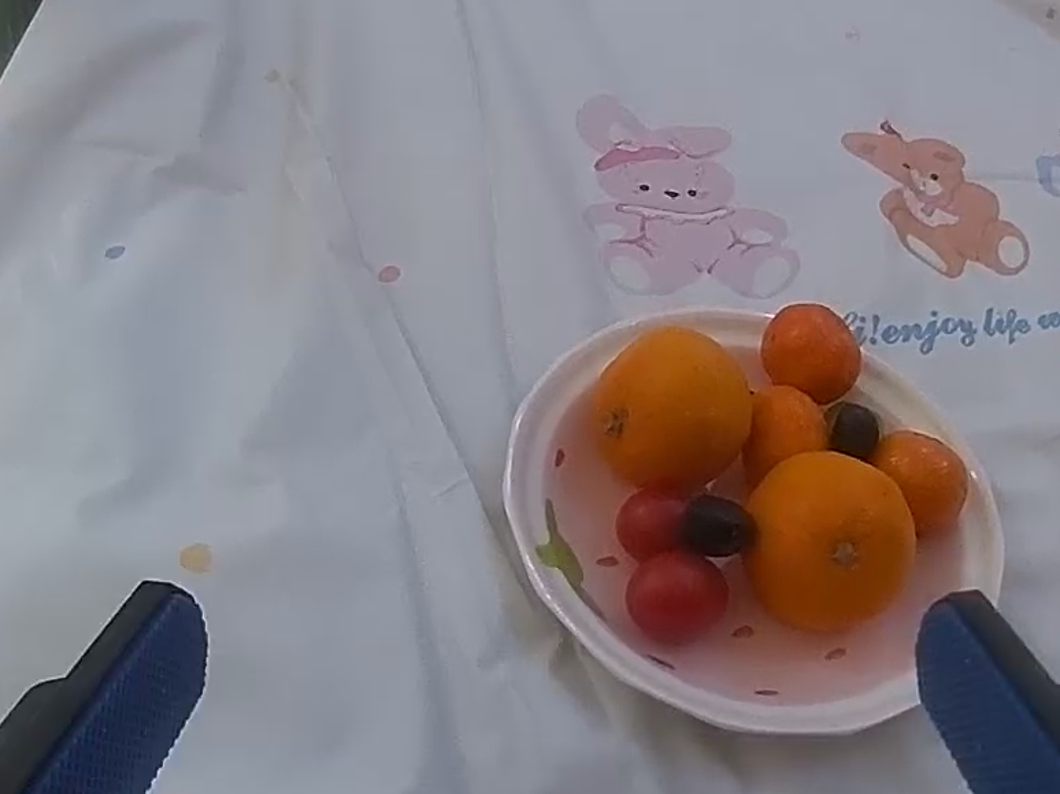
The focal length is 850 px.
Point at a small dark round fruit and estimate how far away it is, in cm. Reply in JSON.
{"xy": [716, 527], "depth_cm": 27.5}
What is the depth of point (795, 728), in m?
0.234
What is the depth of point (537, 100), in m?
0.492
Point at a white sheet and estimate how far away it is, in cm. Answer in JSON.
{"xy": [260, 249], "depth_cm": 36.9}
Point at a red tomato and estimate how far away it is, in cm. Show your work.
Location: (678, 596)
Endpoints: (631, 618), (722, 573)
Size in pixels = sqrt((722 - 631)^2 + (618 - 573)^2) = 102 px
True size ≈ 3.4 cm
Distance = focal length * true size / size in pixels = 850 * 3.4 / 102 = 28.3 cm
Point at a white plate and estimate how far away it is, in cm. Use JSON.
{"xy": [755, 675], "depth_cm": 27.1}
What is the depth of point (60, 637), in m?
0.225
